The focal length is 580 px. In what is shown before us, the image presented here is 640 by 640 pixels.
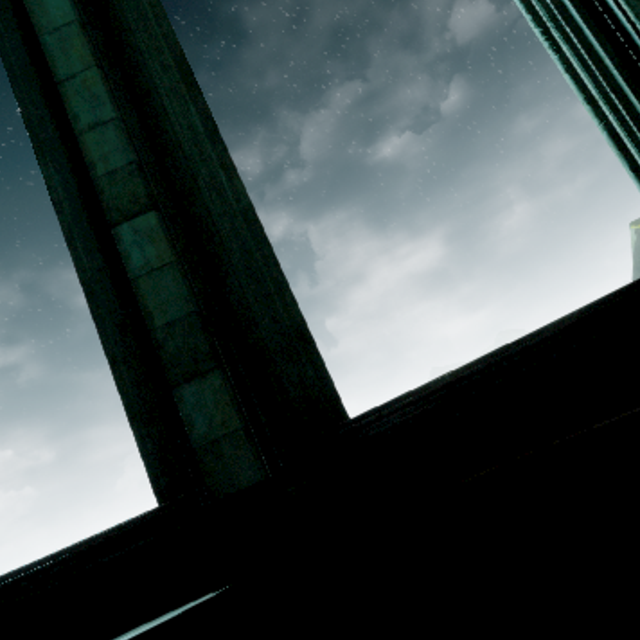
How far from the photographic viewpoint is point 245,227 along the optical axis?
13.5 ft

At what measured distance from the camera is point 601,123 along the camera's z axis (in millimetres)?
3180

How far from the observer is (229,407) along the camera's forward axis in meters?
3.54

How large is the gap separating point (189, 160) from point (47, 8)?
1607 mm

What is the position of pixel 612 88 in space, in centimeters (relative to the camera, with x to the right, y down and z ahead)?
(155, -123, 307)

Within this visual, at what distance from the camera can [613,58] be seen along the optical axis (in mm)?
2998

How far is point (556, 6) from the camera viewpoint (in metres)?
3.20

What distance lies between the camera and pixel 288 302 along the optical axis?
4007mm

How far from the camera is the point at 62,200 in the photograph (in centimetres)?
427

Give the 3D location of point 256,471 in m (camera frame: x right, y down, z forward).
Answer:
(-0.39, 0.90, 3.45)

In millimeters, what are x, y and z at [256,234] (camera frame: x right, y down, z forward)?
(-471, -623, 4137)

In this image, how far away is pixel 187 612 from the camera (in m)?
2.60

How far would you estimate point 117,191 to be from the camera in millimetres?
3926
